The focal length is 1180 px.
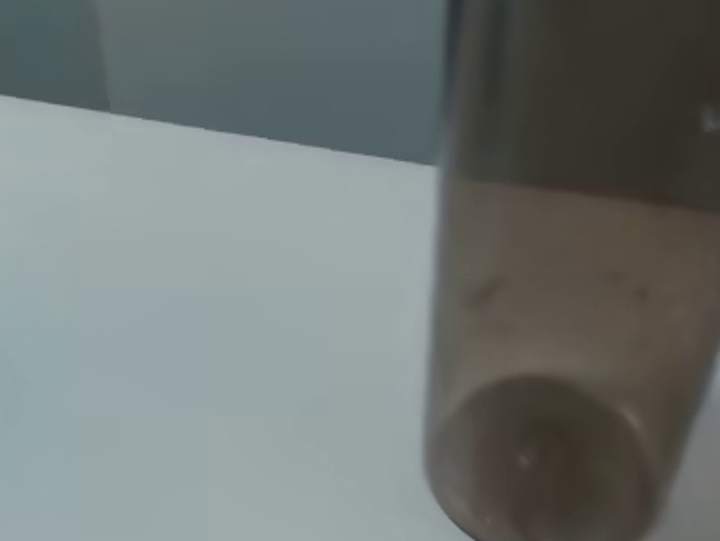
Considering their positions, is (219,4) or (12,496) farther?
(219,4)

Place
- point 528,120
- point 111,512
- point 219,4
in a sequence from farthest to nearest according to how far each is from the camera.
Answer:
1. point 219,4
2. point 111,512
3. point 528,120

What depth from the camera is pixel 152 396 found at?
32.0 centimetres

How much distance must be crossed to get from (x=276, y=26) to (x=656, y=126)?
0.38m

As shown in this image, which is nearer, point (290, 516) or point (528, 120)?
point (528, 120)

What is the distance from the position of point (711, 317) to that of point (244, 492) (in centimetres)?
12.8

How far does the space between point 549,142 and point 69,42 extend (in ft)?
1.41

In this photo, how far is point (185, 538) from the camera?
0.953ft

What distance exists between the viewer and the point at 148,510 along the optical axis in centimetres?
29.5

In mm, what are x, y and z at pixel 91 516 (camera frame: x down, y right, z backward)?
(61, -67, -294)

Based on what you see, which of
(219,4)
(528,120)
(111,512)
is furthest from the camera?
(219,4)

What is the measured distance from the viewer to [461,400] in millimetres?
262

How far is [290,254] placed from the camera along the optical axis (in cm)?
36.1

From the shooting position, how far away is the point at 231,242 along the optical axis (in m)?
0.36

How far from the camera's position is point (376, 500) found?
30.2cm

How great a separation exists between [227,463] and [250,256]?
0.08 metres

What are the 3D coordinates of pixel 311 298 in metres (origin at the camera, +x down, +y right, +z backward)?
(0.008, -0.014, -0.348)

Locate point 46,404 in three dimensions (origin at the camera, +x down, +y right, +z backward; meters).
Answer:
(0.036, -0.084, -0.317)

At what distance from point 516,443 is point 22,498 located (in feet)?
0.41

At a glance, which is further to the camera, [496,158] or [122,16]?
[122,16]

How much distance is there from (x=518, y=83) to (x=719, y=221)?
0.146 feet

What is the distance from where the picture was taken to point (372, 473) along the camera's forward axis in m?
0.31

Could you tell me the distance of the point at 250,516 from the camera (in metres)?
0.30
